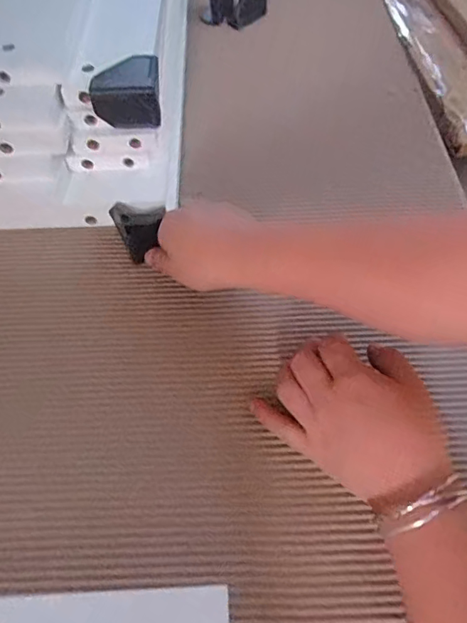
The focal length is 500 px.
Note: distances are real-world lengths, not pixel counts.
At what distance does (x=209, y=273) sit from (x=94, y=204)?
0.164m

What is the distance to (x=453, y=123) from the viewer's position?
1537 millimetres

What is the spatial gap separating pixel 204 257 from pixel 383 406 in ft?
0.557

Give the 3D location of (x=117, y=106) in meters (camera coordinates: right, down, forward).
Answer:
(-0.104, -0.183, 0.448)

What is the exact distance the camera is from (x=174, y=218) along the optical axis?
40.3 centimetres

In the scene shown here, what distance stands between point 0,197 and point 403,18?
1.830m

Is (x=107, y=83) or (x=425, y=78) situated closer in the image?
(x=107, y=83)

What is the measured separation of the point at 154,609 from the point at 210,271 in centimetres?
22.6

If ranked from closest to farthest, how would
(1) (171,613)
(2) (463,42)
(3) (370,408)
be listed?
(1) (171,613)
(3) (370,408)
(2) (463,42)

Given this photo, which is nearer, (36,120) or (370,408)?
(370,408)

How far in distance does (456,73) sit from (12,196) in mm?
1616

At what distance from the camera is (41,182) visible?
0.458 meters

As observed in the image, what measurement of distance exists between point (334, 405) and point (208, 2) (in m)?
0.645

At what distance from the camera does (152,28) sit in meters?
0.619

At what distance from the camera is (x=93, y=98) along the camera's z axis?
0.444m

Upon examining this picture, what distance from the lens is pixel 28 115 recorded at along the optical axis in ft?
1.433

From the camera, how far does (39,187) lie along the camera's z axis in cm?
46.0

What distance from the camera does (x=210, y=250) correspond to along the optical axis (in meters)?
0.381

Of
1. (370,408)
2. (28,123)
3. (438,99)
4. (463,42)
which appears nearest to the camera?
(370,408)

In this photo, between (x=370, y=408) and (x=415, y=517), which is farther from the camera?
(x=370, y=408)

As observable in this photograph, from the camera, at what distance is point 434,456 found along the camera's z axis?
11.86 inches

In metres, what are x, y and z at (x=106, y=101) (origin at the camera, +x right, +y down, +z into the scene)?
(-0.113, -0.186, 0.445)

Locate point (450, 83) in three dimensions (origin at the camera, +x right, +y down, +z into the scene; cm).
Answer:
(69.1, -72.5, 159.5)
